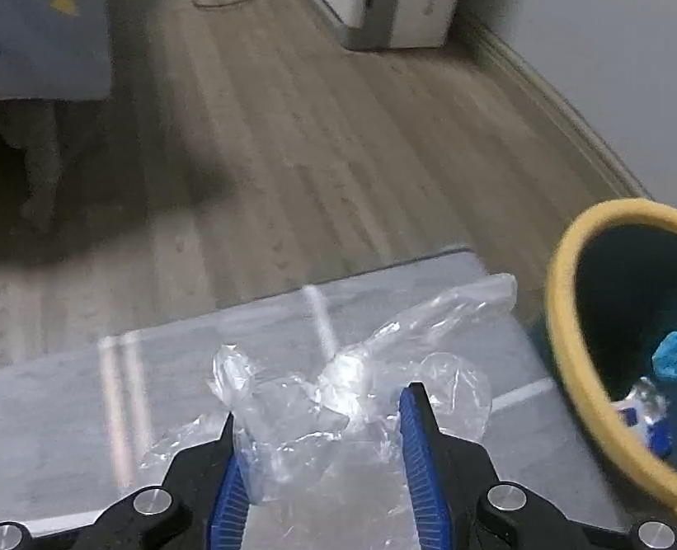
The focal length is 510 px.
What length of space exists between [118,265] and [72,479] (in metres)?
0.40

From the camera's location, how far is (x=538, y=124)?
863 millimetres

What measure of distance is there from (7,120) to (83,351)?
0.43 m

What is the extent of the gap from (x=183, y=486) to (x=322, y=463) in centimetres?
4.3

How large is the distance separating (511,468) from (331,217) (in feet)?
1.52

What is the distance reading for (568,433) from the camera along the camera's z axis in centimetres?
27.8

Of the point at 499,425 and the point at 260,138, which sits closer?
the point at 499,425

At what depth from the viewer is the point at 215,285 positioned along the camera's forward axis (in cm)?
58.8

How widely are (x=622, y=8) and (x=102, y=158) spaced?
836 millimetres

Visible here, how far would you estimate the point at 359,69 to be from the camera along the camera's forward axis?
0.90 metres

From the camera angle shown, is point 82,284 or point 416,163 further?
point 416,163

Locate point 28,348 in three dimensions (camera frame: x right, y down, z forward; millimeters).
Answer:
(-358, 84, 504)

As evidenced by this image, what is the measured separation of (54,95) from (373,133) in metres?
0.48

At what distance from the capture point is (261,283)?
0.60 m

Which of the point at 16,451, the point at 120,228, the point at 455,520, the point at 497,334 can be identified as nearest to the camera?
the point at 455,520

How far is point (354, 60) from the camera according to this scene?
0.93 metres

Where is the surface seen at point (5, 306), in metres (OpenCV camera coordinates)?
(-0.411, 0.038, 0.529)

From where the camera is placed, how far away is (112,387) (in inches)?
10.50

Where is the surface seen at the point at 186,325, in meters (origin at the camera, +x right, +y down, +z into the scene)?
(-0.092, 0.030, 0.296)

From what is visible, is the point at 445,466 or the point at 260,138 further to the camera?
the point at 260,138

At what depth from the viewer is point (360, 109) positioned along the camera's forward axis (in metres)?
0.83

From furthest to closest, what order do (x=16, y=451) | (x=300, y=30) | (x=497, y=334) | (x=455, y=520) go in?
(x=300, y=30)
(x=497, y=334)
(x=16, y=451)
(x=455, y=520)

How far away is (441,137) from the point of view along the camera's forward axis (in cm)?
81.1
